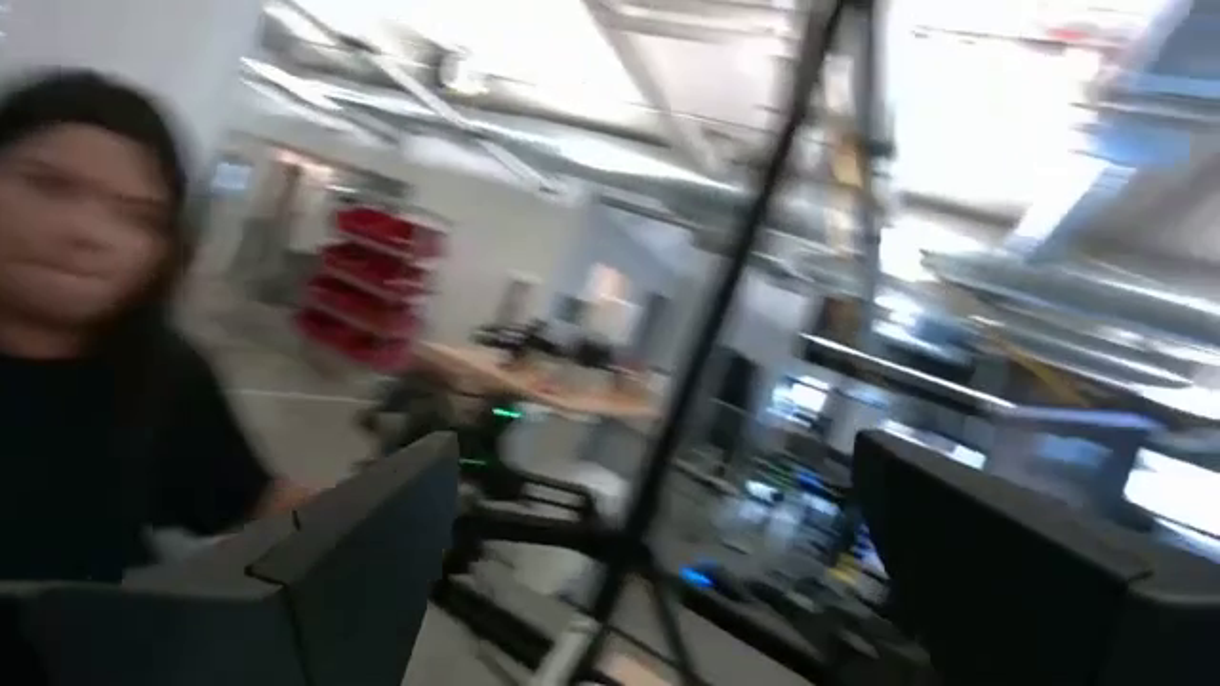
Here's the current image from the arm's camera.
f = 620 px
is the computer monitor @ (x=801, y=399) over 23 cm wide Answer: yes
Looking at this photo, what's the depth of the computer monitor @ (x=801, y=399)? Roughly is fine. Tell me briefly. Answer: It's about 487 cm away.
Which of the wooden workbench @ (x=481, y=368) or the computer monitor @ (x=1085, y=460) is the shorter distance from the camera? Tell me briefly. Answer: The computer monitor.
